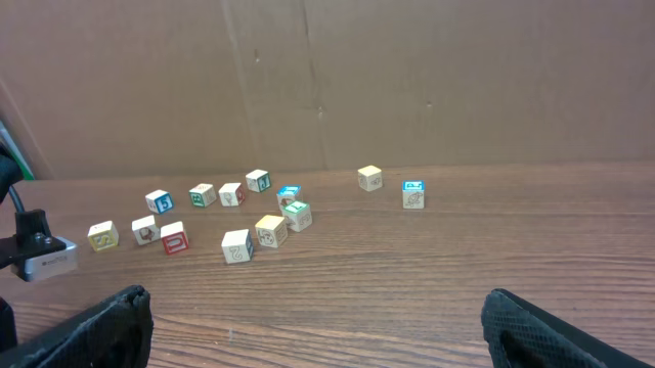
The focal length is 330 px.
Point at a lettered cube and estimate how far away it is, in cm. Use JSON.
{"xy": [412, 187], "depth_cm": 47.6}
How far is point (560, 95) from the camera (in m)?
0.518
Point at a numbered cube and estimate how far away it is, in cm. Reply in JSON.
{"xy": [103, 233], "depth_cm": 48.6}
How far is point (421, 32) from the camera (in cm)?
52.1
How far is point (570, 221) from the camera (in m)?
0.411
